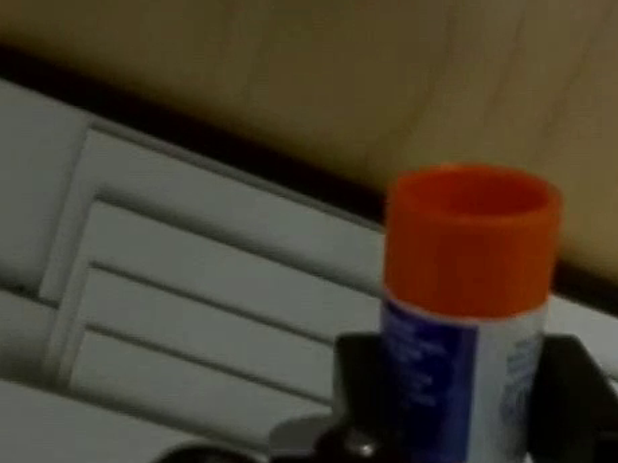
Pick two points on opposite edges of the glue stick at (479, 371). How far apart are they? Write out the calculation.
Physical span ≈ 2.4 cm
Opposite edges: (387, 362), (534, 377)
Span in pixels = √((534 - 387)² + (377 - 362)²) = 148 px
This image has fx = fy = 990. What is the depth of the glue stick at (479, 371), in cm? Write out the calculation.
Depth = focal length × physical span / span in pixels = 990 × 2.4 / 148 = 16.1 cm
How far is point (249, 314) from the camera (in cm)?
27.0
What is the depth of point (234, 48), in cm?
25.6
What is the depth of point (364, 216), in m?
0.267
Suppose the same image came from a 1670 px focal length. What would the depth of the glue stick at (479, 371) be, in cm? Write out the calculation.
Depth = focal length × physical span / span in pixels = 1670 × 2.4 / 148 = 27.1 cm
